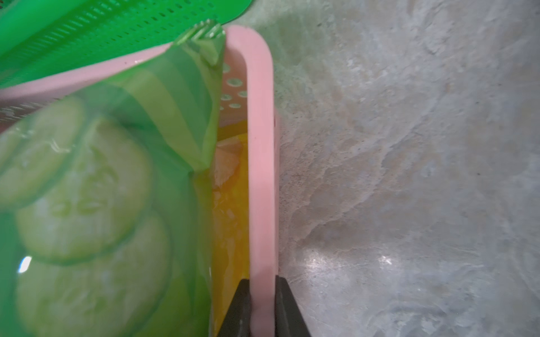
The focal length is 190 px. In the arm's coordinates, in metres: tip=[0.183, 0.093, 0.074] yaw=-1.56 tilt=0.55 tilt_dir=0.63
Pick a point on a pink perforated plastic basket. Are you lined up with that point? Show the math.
Pink perforated plastic basket: at (259, 145)
Spot straight below the gripper: (290, 241)
Offset right in the picture ≈ 0.005 m (measured parallel to the ground, though from here the point appears left of the landing spot)
Offset up in the picture ≈ 0.063 m
Picture right, in the arm's axes = (cos(yaw), sin(yaw)) = (cos(-1.56), sin(-1.56)) = (0.011, -1.000)
Picture up, in the arm's axes = (-sin(yaw), cos(yaw)) = (1.000, 0.011)
Move = offset right * picture right + offset up * picture up = 0.005 * (0.011, -1.000) + 0.063 * (1.000, 0.011) = (0.063, -0.004) m
Target = tip + move = (0.183, 0.093) + (0.063, -0.004) = (0.246, 0.089) m
Length of the move = sqrt(0.063^2 + (-0.004)^2) = 0.063 m
Lined up (within 0.02 m)? 0.063 >= 0.02, so no
